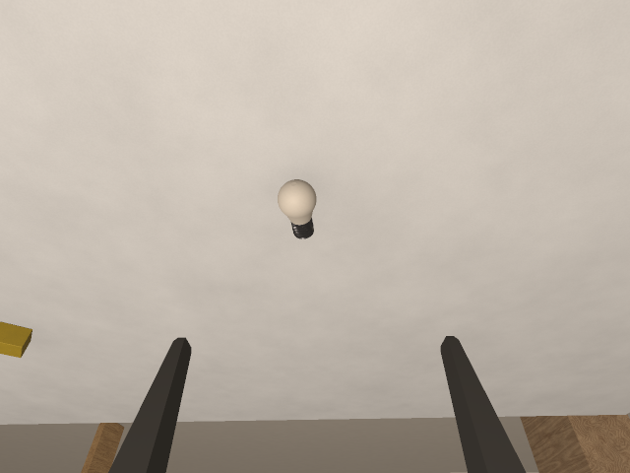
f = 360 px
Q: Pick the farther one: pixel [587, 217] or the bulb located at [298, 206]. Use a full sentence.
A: Depth comparison of pixel [587, 217] and the bulb located at [298, 206]: the farther is pixel [587, 217].
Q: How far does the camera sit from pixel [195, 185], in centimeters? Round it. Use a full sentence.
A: Pixel [195, 185] is at a depth of 19 centimeters.
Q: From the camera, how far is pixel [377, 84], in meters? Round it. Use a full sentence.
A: Pixel [377, 84] sits 0.15 meters from the camera.
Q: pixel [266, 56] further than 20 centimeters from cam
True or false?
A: False.
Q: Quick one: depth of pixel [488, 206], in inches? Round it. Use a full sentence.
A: The distance between the lens and pixel [488, 206] is 8 inches.
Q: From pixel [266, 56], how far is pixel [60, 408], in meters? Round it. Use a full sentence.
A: From pixel [266, 56] to pixel [60, 408] it is 0.54 meters.
